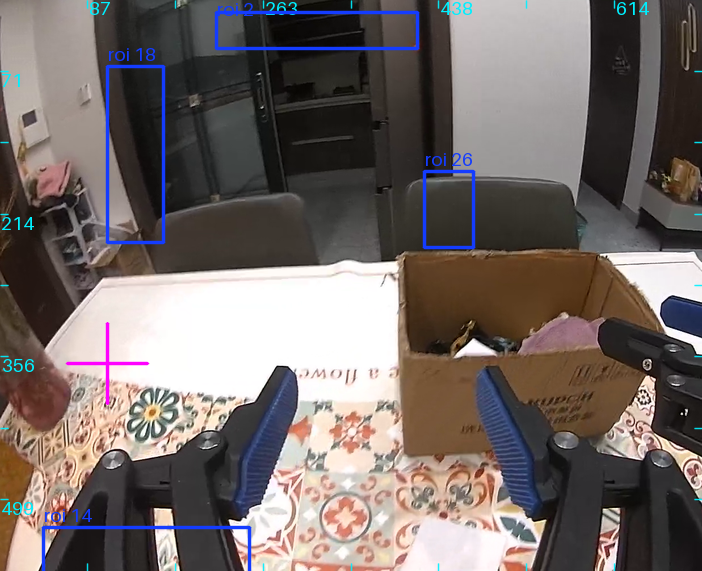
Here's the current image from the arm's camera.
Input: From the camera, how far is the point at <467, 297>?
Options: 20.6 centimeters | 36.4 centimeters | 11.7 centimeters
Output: 36.4 centimeters
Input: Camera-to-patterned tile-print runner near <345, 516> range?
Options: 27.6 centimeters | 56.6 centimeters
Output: 27.6 centimeters
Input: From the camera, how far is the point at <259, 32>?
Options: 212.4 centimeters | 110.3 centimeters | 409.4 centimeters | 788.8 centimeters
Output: 110.3 centimeters
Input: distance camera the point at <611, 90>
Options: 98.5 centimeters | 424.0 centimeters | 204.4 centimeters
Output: 204.4 centimeters
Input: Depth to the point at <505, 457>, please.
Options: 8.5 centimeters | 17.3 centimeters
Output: 8.5 centimeters
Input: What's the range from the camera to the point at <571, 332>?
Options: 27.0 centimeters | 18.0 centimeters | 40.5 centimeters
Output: 27.0 centimeters
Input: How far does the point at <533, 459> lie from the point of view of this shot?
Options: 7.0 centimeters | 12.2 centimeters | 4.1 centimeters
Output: 7.0 centimeters
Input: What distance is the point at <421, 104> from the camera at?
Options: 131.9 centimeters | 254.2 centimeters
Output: 131.9 centimeters
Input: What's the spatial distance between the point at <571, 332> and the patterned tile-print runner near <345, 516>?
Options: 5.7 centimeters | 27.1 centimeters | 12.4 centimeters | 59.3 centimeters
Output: 27.1 centimeters
